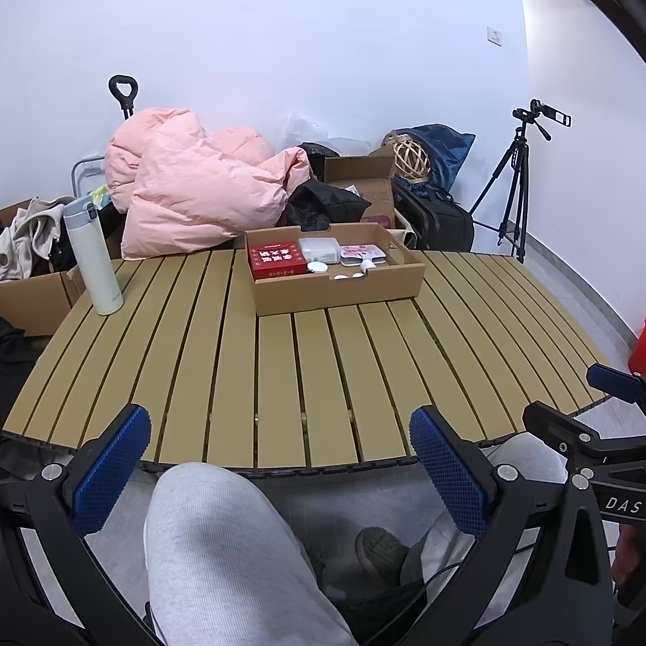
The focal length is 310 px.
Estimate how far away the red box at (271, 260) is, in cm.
59.1
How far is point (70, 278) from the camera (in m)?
0.654
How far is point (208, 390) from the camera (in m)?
0.386
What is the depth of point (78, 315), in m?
0.521
